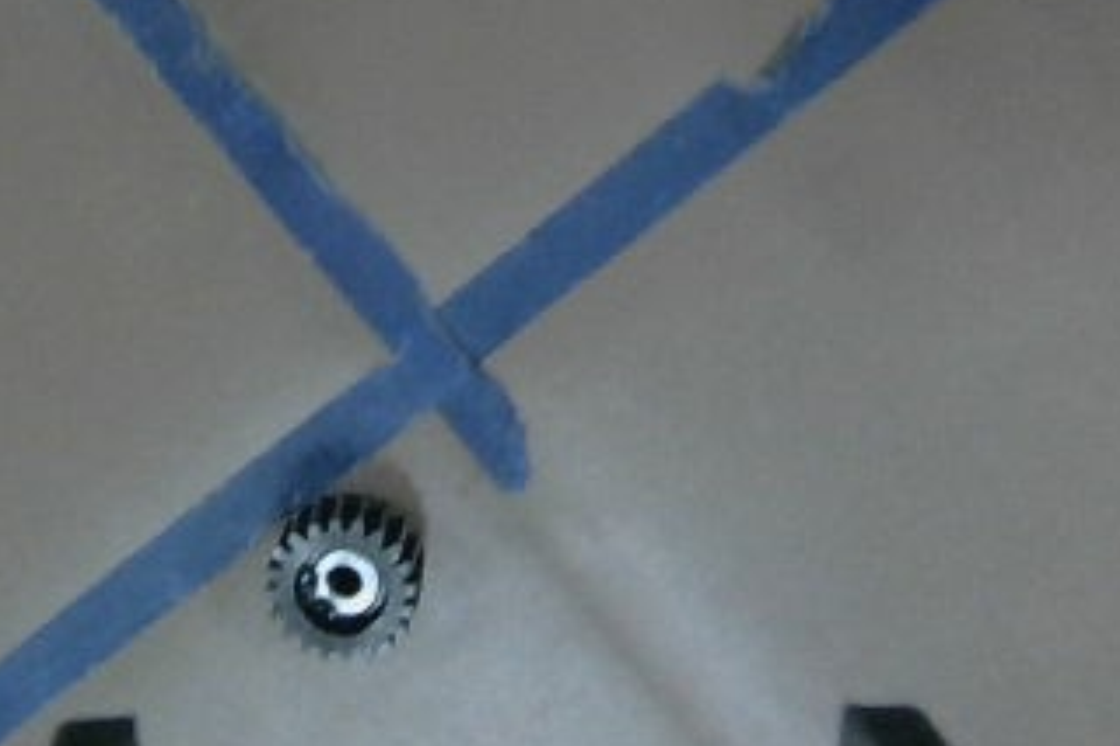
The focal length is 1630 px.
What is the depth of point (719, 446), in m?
0.229
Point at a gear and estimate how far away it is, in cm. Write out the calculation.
Location: (344, 569)
Edge pixels: (344, 495), (344, 653)
Apparent size = 653 - 495 = 158 px
Actual size ~ 2.4 cm
Depth = focal length * actual size / apparent size = 1630 * 2.4 / 158 = 24.8 cm
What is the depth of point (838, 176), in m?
0.220
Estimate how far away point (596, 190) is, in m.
0.224
